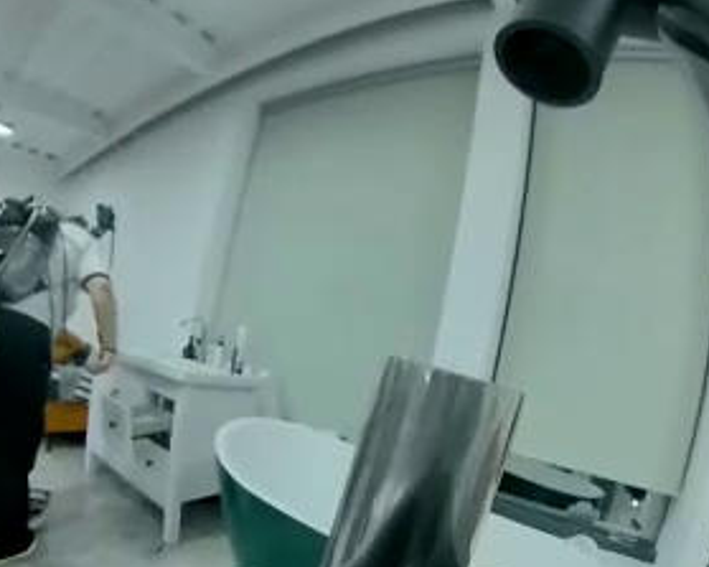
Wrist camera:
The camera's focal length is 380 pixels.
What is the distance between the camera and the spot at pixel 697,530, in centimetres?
Depth: 78.1 cm.
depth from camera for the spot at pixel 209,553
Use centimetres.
131.8 cm from the camera.
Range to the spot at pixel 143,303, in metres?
Depth: 2.712 m.
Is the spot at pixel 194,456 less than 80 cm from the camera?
No
